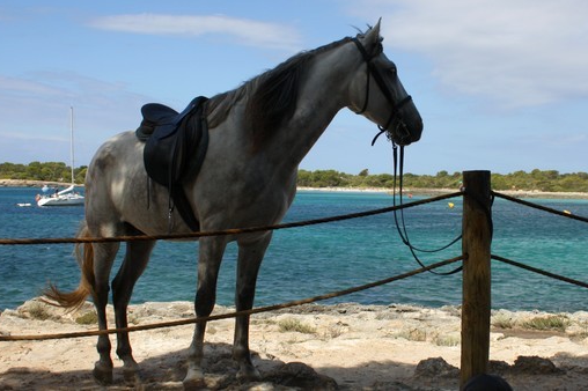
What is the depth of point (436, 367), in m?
5.262
